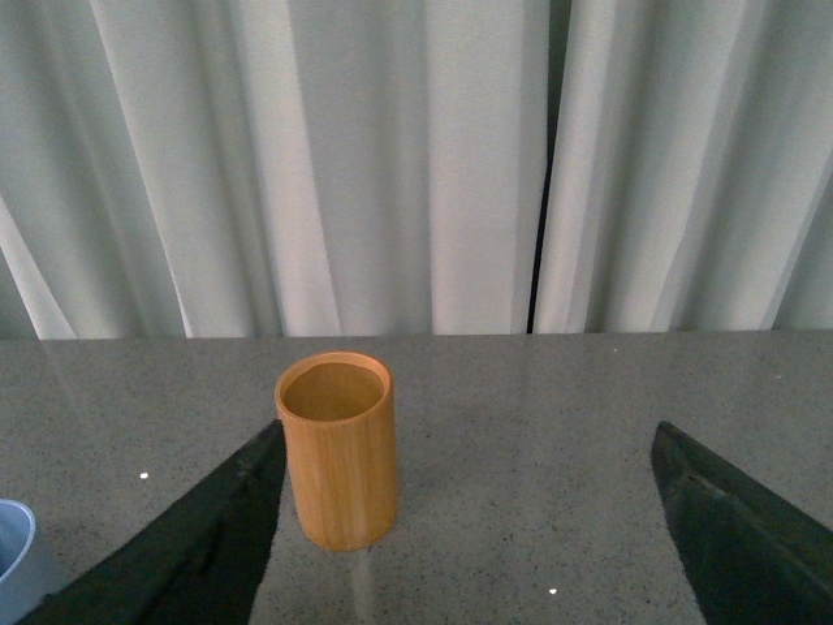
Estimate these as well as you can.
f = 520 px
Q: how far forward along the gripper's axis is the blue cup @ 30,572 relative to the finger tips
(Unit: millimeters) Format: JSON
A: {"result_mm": 98}
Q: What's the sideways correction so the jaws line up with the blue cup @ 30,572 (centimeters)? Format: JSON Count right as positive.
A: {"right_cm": -22.1}
